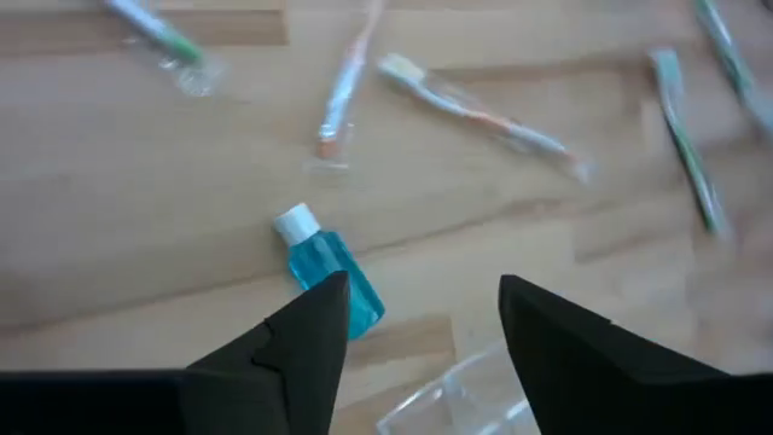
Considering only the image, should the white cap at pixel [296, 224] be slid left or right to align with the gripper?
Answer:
right
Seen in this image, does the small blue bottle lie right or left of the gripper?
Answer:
left
